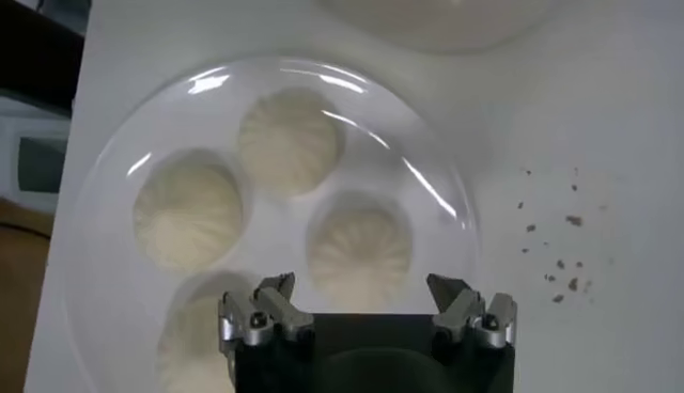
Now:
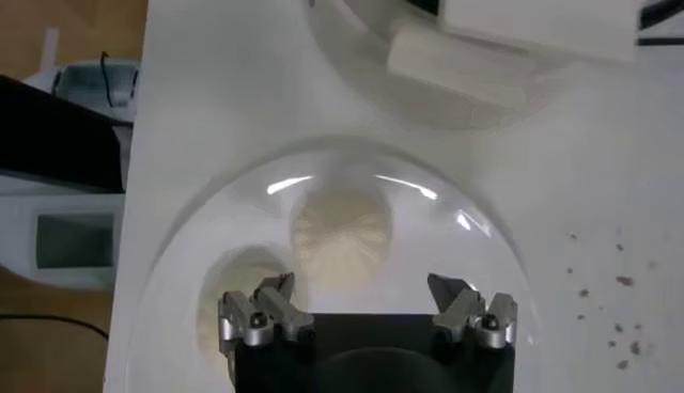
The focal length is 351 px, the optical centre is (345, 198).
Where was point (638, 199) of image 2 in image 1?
[601, 141]
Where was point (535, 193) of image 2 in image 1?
[497, 126]
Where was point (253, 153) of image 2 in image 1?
[211, 58]
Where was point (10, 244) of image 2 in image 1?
out of view
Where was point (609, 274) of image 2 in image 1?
[559, 213]
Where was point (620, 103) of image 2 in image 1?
[599, 42]
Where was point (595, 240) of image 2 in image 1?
[551, 178]
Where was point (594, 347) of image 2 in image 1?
[533, 280]
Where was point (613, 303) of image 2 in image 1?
[559, 241]
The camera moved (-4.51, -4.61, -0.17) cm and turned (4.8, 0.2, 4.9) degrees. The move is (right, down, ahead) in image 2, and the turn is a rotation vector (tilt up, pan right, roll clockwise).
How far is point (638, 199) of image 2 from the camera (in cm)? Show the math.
In image 1: (601, 141)
Lens distortion: small
Without the rotation = (601, 141) rotated by (-4.8, -0.2, -4.9) degrees = (591, 150)
Shift in y = 150 - 199 = -49 px
Pixels from centre = 150 - 198 = -48 px
Depth = (focal length * move down - pixels from centre * move ahead) / shift = (351 * (-4.61) - (-48) * (-0.17)) / (-49) = (-1618.11 - 8.16) / (-49) = -1626.27 / (-49) = 33.2 cm
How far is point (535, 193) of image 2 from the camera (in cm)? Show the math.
In image 1: (497, 126)
Lens distortion: small
Without the rotation = (497, 126) rotated by (-4.8, -0.2, -4.9) degrees = (488, 144)
Shift in y = 144 - 193 = -49 px
Pixels from centre = 144 - 198 = -54 px
Depth = (focal length * move down - pixels from centre * move ahead) / shift = (351 * (-4.61) - (-54) * (-0.17)) / (-49) = (-1618.11 - 9.18) / (-49) = -1627.29 / (-49) = 33.2 cm
